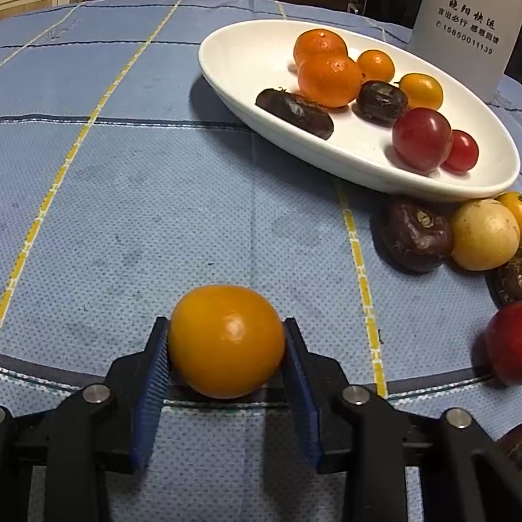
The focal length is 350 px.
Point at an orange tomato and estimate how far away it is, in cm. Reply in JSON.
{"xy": [227, 344], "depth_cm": 9.7}
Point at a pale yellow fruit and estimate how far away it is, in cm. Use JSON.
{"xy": [484, 226], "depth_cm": 14.0}
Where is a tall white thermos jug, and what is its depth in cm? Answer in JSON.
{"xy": [474, 1], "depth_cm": 25.0}
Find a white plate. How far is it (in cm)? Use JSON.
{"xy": [246, 59], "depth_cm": 26.2}
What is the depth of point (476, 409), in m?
0.112
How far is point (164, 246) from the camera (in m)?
0.156
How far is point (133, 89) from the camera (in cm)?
24.7
